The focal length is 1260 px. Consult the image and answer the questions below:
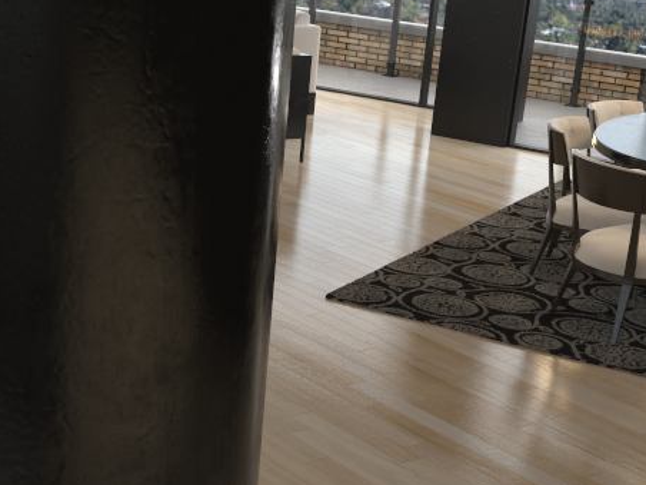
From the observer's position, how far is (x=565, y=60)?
10.1 m

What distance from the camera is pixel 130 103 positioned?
1.04m

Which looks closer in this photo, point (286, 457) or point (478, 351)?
point (286, 457)

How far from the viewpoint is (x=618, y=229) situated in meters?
6.06

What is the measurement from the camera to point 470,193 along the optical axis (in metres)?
8.59

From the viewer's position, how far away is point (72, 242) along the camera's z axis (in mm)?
1049

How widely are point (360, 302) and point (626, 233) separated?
129 cm

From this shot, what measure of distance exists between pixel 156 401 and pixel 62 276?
0.16 m

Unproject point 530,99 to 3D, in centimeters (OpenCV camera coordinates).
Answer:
(166, -113, 1028)

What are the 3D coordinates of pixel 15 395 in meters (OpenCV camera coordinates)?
(-0.26, 0.13, 1.07)

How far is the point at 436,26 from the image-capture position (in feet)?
38.8

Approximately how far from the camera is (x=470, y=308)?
608 centimetres

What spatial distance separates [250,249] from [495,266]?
5.73m

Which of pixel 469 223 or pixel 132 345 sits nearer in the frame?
pixel 132 345

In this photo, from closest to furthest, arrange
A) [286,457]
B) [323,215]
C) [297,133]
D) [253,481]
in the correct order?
[253,481], [286,457], [323,215], [297,133]

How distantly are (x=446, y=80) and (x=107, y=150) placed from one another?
9.58 meters

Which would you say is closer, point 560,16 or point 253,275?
point 253,275

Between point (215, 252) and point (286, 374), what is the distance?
13.0ft

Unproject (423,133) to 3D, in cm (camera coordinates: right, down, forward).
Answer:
(83, -89, 1065)

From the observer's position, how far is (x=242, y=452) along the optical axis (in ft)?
4.10

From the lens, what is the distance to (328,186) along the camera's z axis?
841cm

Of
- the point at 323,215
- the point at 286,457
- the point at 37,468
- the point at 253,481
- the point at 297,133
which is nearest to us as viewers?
the point at 37,468

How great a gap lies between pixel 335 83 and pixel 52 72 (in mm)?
11522
